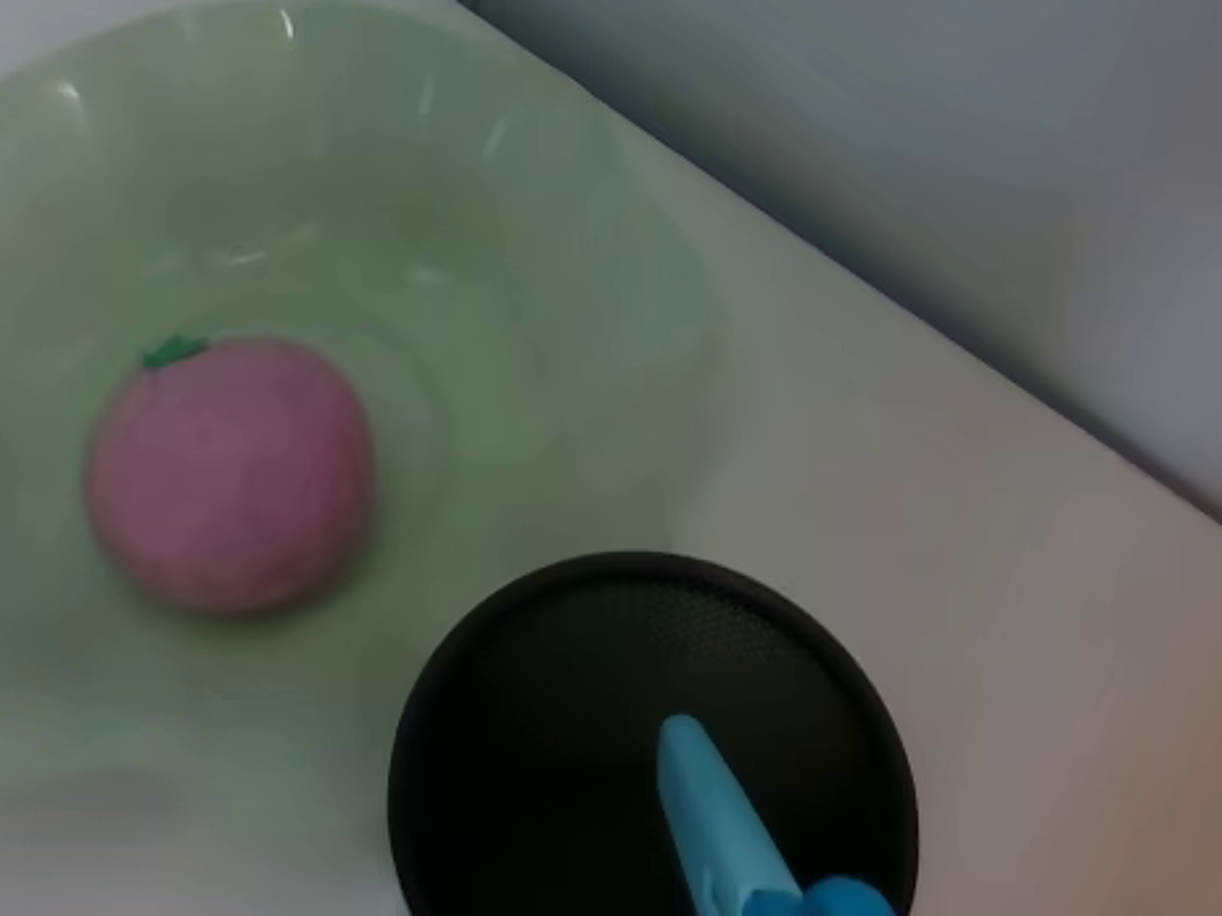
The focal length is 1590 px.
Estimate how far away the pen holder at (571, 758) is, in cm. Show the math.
Real size ≈ 7.9 cm
Opposite edges: (397, 733), (896, 733)
Apparent size = 896 − 397 = 499 px
Distance = focal length × real size ÷ apparent size = 1590 × 7.9 ÷ 499 = 25.2 cm
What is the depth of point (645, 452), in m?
0.376
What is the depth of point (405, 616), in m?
0.380
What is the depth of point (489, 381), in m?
0.413
